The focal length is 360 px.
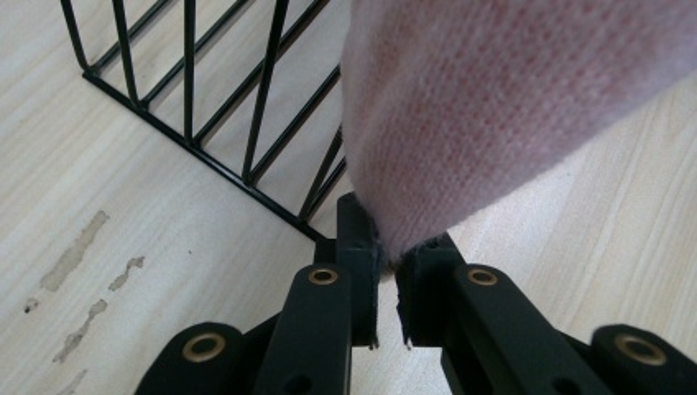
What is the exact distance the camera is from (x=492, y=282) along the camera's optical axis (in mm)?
73

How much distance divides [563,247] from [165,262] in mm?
192

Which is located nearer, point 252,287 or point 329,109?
point 252,287

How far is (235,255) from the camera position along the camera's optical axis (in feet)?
0.539

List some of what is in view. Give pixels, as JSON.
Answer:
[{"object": "pink knit", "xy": [461, 116]}]

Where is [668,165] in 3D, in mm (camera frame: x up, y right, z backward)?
(18, 174, -193)

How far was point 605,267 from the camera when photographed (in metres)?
0.179

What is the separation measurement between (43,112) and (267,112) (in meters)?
0.106

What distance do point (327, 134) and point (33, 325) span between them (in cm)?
15.4

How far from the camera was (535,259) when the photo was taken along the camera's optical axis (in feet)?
0.579

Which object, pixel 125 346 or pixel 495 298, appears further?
pixel 125 346

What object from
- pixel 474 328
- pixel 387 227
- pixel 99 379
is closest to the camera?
pixel 474 328

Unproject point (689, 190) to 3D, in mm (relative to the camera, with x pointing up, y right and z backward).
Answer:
(4, 184, -191)

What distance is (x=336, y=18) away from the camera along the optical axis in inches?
7.67

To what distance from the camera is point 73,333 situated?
0.152m

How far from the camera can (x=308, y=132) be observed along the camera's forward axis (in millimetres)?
179

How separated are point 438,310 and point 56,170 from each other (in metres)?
0.182

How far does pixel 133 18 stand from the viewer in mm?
185
